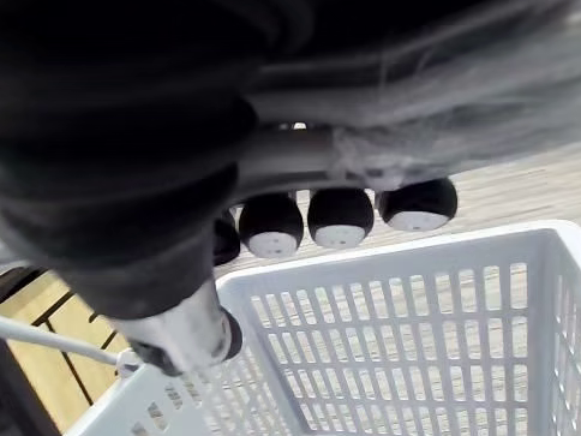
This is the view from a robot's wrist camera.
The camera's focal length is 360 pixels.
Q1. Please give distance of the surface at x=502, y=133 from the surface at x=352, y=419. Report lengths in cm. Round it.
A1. 35 centimeters

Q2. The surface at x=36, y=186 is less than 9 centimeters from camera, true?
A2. yes

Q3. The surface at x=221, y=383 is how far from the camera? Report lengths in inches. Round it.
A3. 11 inches

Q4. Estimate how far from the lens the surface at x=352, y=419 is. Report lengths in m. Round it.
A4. 0.35 meters

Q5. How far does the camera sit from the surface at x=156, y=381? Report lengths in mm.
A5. 230 millimeters

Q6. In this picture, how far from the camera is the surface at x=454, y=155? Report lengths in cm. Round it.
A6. 8 centimeters

